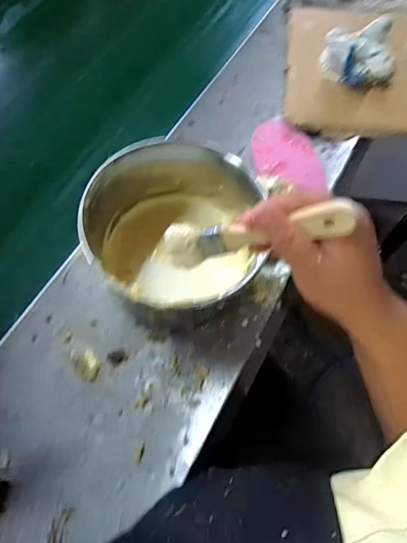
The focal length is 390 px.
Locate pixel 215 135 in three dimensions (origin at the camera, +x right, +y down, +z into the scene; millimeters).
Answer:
(17, -197, 559)

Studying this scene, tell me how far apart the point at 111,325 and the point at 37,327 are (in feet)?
0.251

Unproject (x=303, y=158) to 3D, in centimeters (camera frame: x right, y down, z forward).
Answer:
(13.5, -15.2, 52.4)

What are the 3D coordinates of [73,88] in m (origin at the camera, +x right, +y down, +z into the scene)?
(-0.249, -0.349, 0.730)

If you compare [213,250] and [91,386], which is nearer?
[213,250]

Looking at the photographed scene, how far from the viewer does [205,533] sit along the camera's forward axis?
0.255 meters

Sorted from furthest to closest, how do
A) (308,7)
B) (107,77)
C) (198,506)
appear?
(107,77) → (308,7) → (198,506)

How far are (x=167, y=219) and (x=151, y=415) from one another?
214 millimetres

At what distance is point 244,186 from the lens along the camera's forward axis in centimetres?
38.7

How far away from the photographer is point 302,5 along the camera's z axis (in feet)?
2.183

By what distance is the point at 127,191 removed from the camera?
42.2 cm

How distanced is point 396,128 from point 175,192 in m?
0.333

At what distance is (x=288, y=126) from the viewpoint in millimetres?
546

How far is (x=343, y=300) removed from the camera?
0.867 feet

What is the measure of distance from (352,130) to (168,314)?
14.61 inches

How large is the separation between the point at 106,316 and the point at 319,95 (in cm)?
43.2

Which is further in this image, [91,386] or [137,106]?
[137,106]

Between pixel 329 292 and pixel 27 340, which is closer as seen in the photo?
pixel 329 292

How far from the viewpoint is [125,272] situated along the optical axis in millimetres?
441

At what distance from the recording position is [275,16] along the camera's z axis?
64.0 cm

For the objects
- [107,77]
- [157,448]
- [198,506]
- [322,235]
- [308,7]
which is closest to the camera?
[322,235]

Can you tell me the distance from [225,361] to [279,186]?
20.2 centimetres

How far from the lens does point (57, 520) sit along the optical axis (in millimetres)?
368
